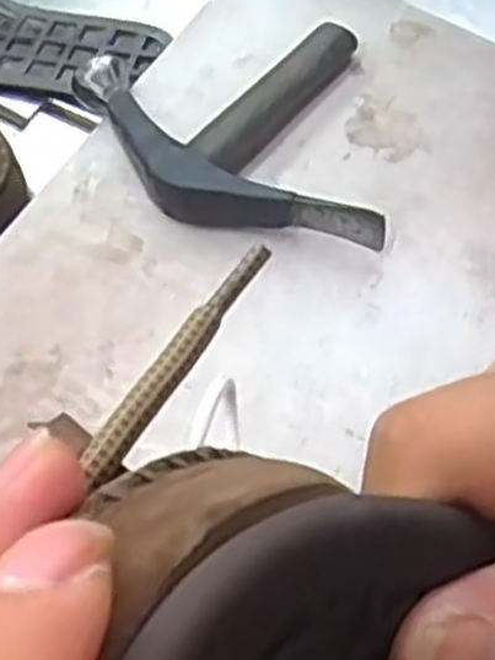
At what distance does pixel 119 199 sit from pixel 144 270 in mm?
42

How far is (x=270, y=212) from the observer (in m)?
0.405

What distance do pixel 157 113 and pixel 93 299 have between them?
10.6 cm

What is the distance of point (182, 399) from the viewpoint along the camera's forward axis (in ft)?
1.277

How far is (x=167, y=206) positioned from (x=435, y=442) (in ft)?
0.925

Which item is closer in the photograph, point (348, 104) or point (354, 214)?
point (354, 214)

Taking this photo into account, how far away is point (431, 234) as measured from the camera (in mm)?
410

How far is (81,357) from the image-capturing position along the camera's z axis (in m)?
0.393

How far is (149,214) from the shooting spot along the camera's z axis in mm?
426

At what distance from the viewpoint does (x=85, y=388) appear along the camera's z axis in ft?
1.274

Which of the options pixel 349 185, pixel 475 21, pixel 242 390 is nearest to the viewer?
pixel 242 390

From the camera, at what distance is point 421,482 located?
0.157m

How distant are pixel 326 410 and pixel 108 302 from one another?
10.3 centimetres

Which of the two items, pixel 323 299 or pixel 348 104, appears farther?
pixel 348 104

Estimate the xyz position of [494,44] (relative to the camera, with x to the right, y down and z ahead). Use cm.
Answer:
(12.7, -14.6, 46.1)

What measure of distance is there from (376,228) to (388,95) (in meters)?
0.094

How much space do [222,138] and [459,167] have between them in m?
0.112

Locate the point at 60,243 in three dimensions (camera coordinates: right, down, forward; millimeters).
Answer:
(-83, -39, 421)

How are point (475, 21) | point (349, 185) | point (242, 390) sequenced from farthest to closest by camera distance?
point (475, 21)
point (349, 185)
point (242, 390)

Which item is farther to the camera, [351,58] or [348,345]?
[351,58]

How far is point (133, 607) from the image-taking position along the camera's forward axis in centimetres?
11.4

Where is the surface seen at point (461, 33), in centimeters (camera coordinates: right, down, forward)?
(11.2, -15.4, 46.7)

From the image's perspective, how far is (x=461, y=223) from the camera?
0.412 m
